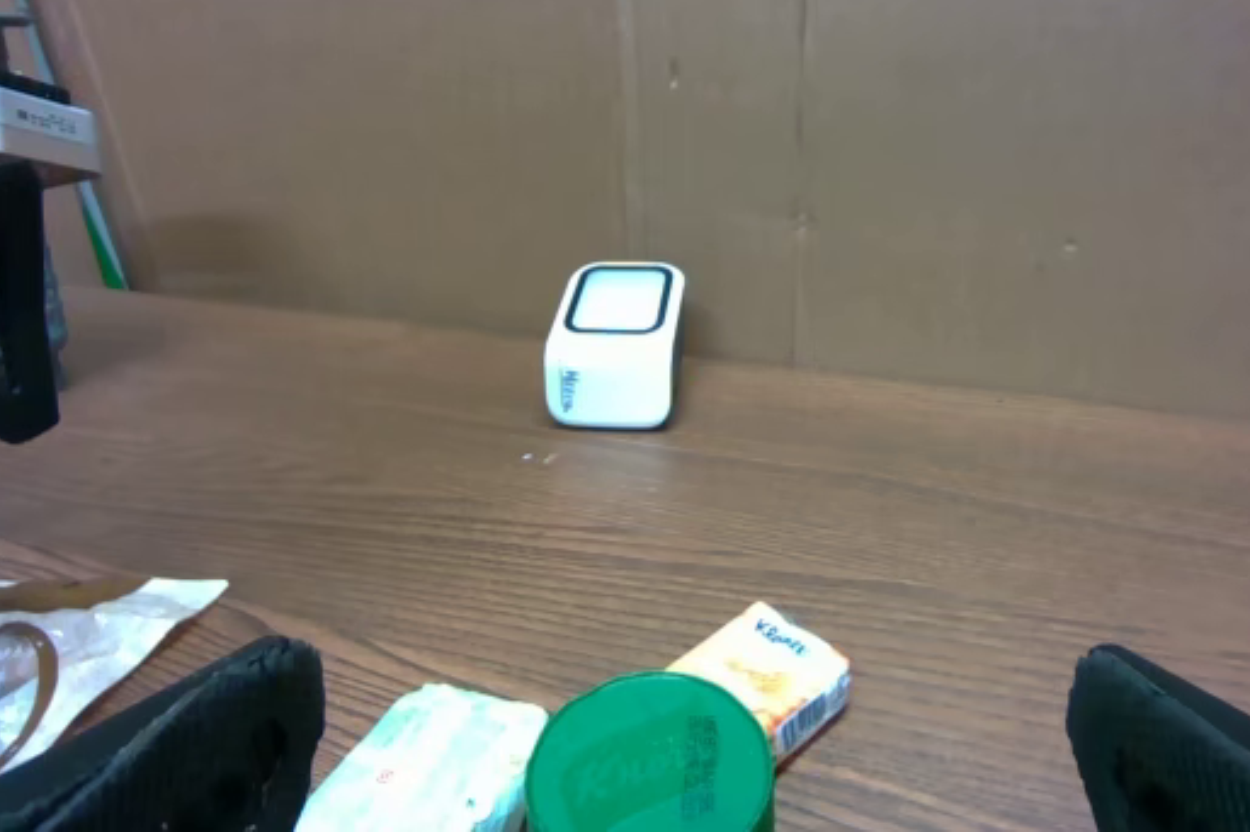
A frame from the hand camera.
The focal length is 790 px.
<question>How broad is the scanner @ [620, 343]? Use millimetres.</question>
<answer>92 mm</answer>
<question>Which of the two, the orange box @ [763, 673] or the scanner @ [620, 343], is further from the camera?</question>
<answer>The scanner</answer>
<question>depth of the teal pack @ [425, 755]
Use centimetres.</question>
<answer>27.9 cm</answer>
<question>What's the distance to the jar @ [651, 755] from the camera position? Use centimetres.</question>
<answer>20.8 cm</answer>
